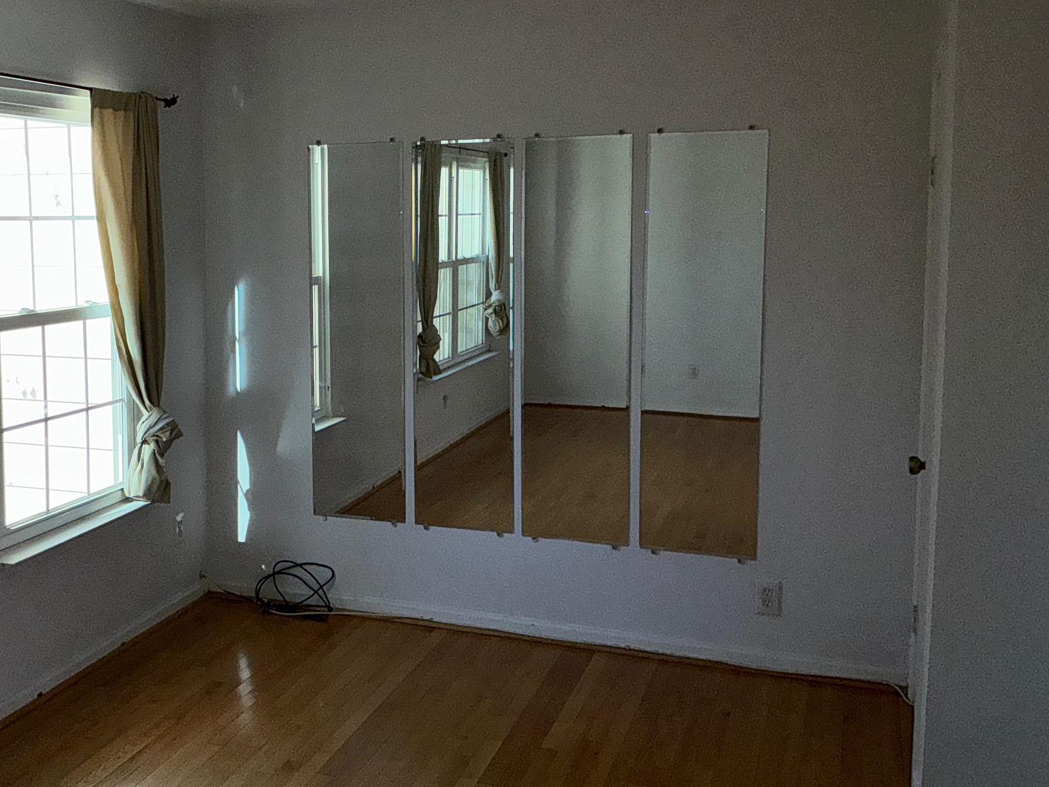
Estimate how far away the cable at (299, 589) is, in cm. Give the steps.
Opposite edges: (254, 587), (330, 587)
Physical span ≈ 31.6 cm
Span in pixels = 330 - 254 = 76 px
Focal length ≈ 1180 px
Depth = focal length * physical span / span in pixels = 1180 * 31.6 / 76 = 490.6 cm
